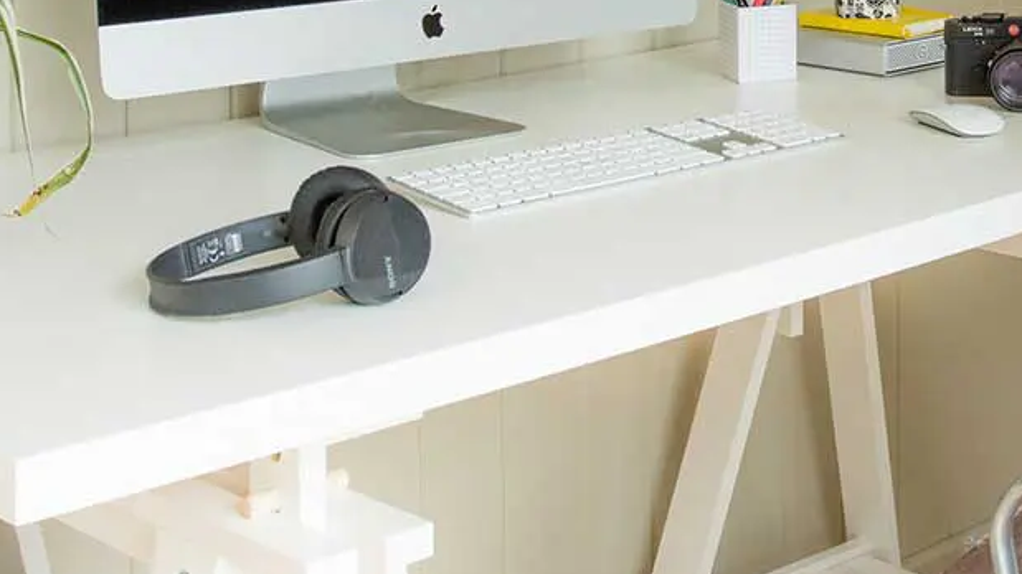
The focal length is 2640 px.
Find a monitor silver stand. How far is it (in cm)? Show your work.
Pixel: (367, 116)
Edge pixels: (263, 101), (519, 129)
Size in the image = sqrt((519 - 263)^2 + (129 - 101)^2) = 258 px
Real size: about 23.4 cm
Depth = focal length * real size / size in the image = 2640 * 23.4 / 258 = 239.4 cm
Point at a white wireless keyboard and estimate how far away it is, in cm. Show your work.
Pixel: (606, 160)
Edge pixels: (397, 183), (839, 134)
Size in the image = sqrt((839 - 397)^2 + (183 - 134)^2) = 445 px
Real size: about 37.2 cm
Depth = focal length * real size / size in the image = 2640 * 37.2 / 445 = 220.7 cm
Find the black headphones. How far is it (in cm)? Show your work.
Pixel: (322, 238)
Edge pixels: (149, 286), (426, 221)
Size in the image = sqrt((426 - 149)^2 + (286 - 221)^2) = 285 px
Real size: about 19.9 cm
Depth = focal length * real size / size in the image = 2640 * 19.9 / 285 = 184.3 cm
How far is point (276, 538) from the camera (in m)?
1.777
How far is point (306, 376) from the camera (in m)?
1.721
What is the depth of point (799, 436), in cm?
309.8
